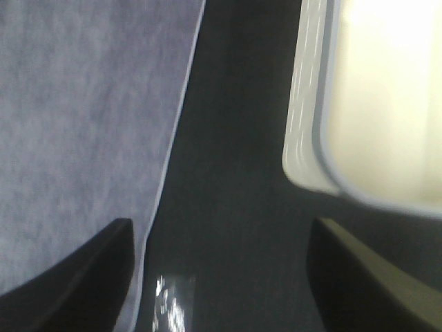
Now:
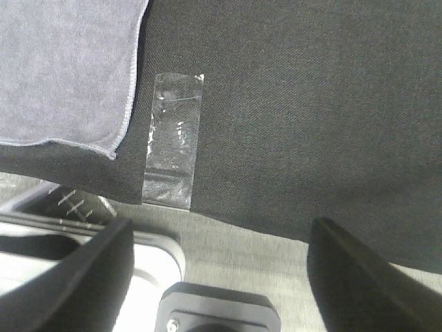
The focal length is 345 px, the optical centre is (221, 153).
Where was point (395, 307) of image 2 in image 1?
on the gripper
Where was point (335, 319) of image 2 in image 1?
on the gripper
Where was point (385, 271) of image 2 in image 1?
on the gripper
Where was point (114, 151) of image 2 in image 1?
out of view
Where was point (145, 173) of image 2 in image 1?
out of view
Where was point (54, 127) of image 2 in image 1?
out of view
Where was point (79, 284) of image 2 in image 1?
on the gripper
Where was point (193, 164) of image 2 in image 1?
out of view
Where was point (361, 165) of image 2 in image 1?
out of view
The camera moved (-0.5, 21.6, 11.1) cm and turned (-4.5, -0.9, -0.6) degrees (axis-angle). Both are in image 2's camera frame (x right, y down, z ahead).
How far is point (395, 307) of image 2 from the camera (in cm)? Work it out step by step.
Match in image 1: it moves with the camera, so can't triangulate
Depth: about 6.9 cm
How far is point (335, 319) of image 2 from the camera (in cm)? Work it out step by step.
Match in image 1: it moves with the camera, so can't triangulate
Depth: about 9.9 cm
